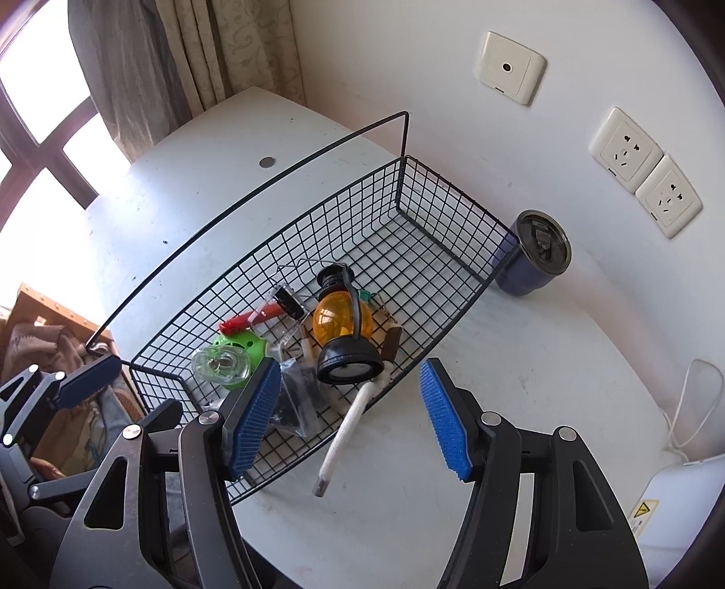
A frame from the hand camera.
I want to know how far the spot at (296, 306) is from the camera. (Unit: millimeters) 276 mm
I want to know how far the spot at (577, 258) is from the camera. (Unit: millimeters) 337 mm
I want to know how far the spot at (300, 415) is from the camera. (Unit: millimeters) 214 mm
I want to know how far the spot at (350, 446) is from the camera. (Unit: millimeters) 237 mm
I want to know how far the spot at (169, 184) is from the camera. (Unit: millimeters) 371 mm
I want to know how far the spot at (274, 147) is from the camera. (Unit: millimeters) 391 mm
